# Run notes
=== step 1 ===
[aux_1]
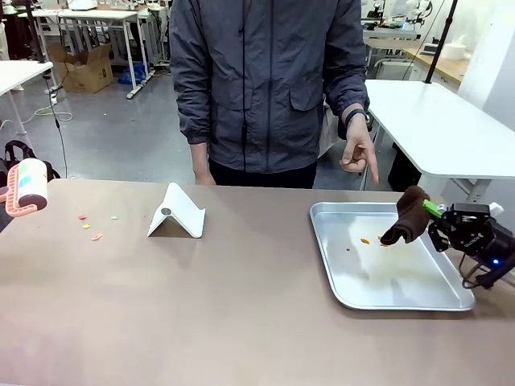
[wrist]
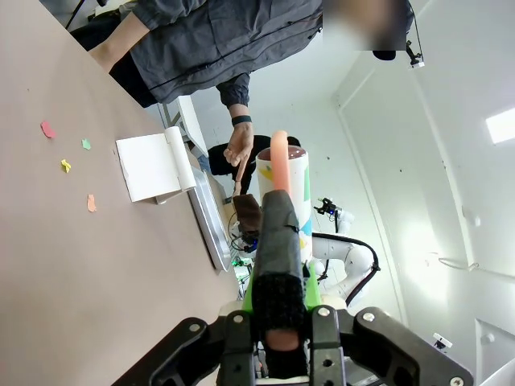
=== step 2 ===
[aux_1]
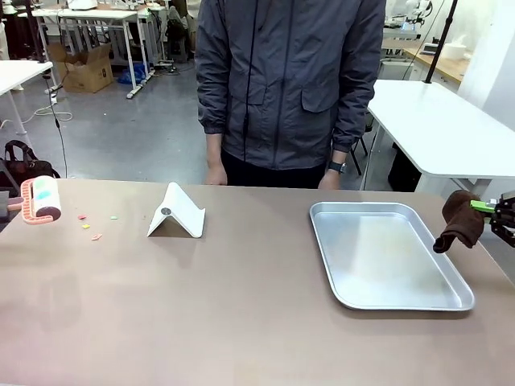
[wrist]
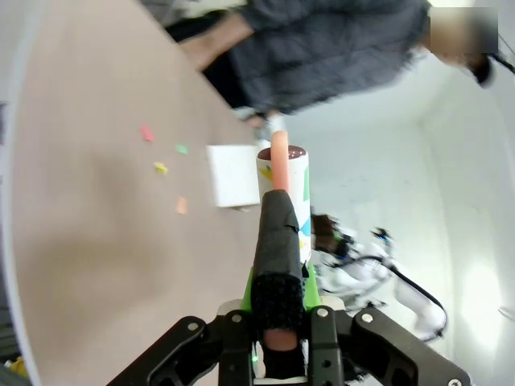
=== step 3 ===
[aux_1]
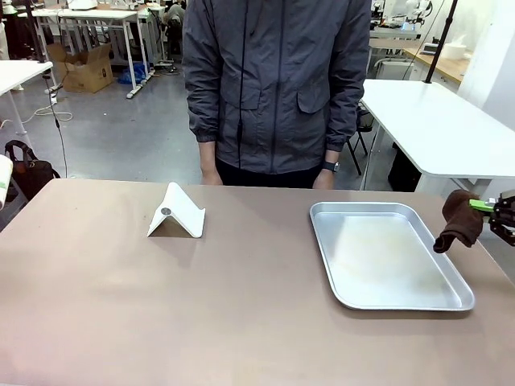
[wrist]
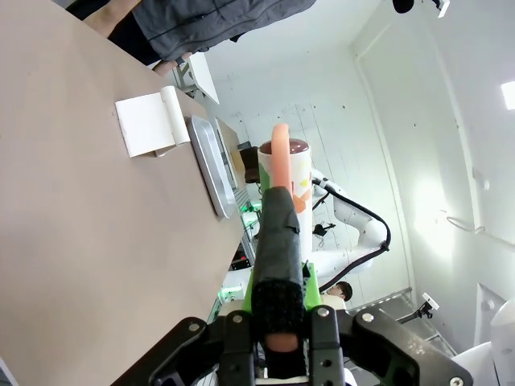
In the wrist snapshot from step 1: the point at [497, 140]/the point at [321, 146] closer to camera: point at [497, 140]
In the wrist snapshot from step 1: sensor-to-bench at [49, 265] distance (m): 0.19
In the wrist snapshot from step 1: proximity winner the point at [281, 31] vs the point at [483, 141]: point at [281, 31]
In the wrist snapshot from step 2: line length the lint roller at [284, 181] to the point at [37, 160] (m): 0.16
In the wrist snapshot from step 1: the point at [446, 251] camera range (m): 2.52
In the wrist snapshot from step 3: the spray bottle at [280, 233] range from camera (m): 0.13
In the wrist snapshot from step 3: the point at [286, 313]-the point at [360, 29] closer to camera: point at [286, 313]
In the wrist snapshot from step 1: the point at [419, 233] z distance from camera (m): 3.02
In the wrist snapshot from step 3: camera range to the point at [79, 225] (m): 0.28
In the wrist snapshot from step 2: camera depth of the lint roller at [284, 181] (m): 0.17
